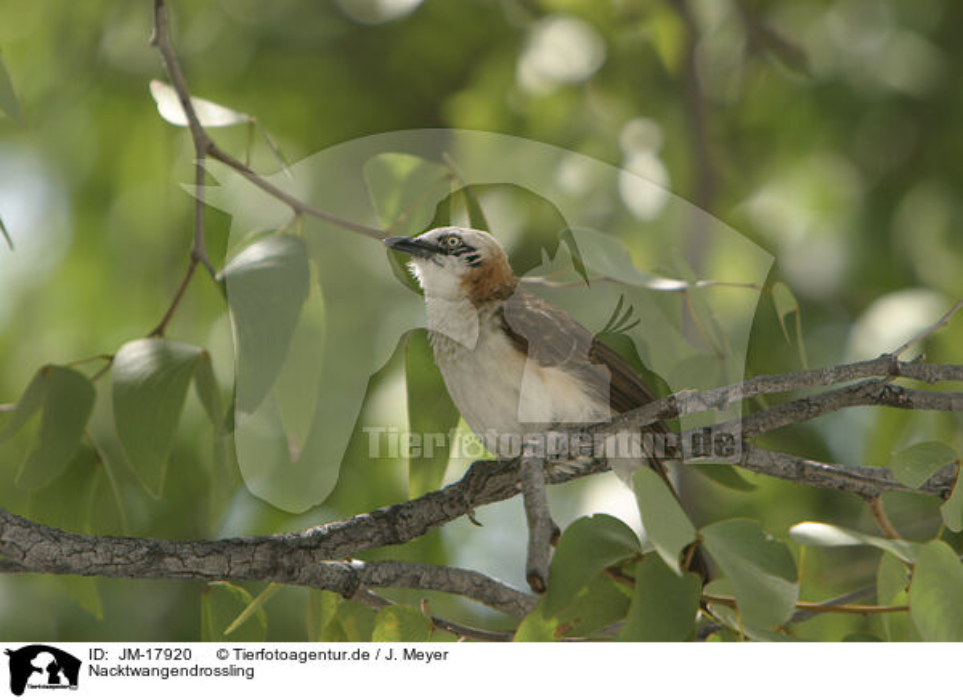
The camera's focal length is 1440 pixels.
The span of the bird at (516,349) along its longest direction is 10.1 in.
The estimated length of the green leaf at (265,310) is 3.3 in.
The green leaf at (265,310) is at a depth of 26.9 in.
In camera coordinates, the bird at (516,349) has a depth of 32.2 in.
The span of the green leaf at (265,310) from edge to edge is 1.3 in.
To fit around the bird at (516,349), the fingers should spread 3.0 in.
